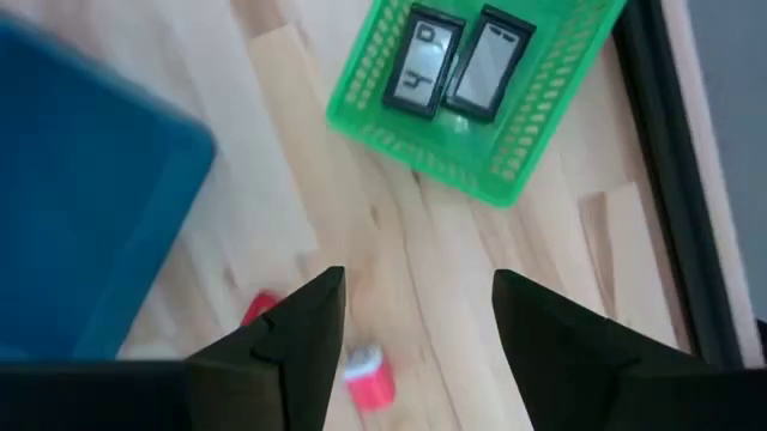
[request] Taking the point where the gripper's fingers meet when closed as the origin, give the x, y, z location of the black rectangle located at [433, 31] in inches along the camera axes, x forward, y right, z down.
[reply] (5.2, 0.8, -5.3)
